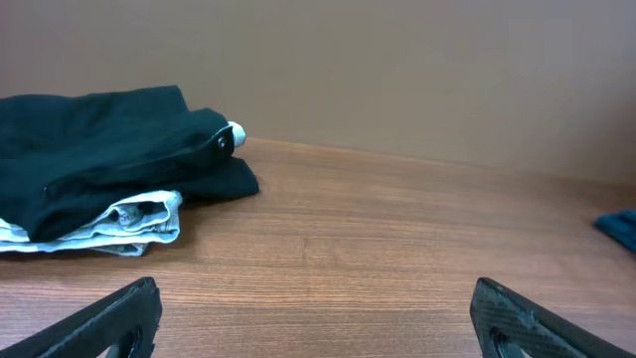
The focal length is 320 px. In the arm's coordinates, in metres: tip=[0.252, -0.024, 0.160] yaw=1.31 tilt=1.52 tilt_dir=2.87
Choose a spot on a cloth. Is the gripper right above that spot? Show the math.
Cloth: pixel (100, 148)
Where the gripper would land: below the image
Offset right in the image: about -0.203 m
Offset up in the image: about 0.229 m
Image right, in the arm's axes = (cos(yaw), sin(yaw)) = (cos(1.31), sin(1.31)) = (0.258, 0.966)
Image up, in the arm's axes = (-sin(yaw), cos(yaw)) = (-0.966, 0.258)
Move = offset right * image right + offset up * image up = -0.203 * (0.258, 0.966) + 0.229 * (-0.966, 0.258) = (-0.274, -0.137) m
New position = tip + move = (0.252, -0.024) + (-0.274, -0.137) = (-0.022, -0.161) m
Distance to move = sqrt((-0.274)^2 + (-0.137)^2) = 0.306 m
Lined up (within 0.02 m)? 0.306 >= 0.02, so no
